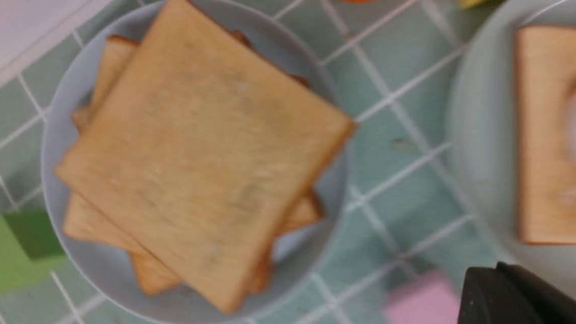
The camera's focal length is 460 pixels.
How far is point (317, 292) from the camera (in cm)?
27.2
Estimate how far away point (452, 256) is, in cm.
26.0
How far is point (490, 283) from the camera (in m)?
0.104
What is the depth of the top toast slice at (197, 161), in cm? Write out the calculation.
Physical span ≈ 11.3 cm
Endpoints: (142, 245), (264, 60)
Span in the image = √((264 − 142)² + (245 − 60)²) = 222 px
Depth = focal length × physical span / span in the image = 460 × 11.3 / 222 = 23.4 cm
